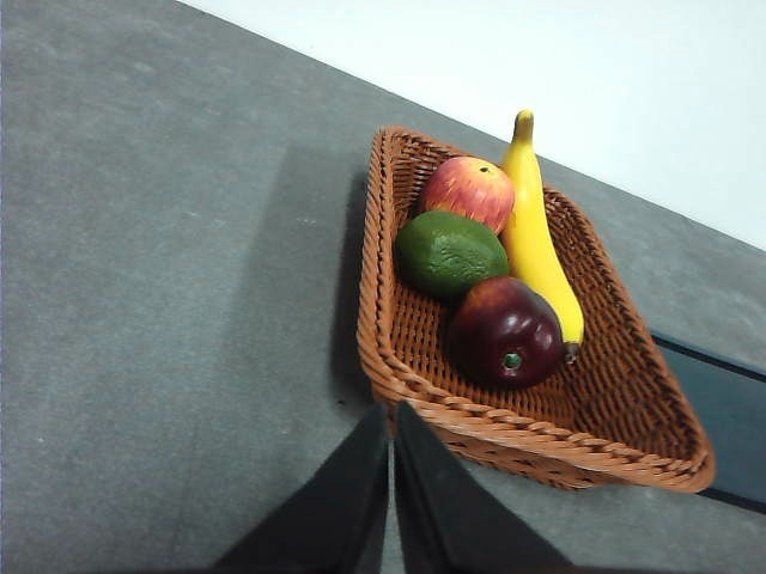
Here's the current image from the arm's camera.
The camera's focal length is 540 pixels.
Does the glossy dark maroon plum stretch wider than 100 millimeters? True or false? False
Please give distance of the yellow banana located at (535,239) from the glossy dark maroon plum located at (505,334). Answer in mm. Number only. 140
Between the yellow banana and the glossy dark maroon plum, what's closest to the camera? glossy dark maroon plum
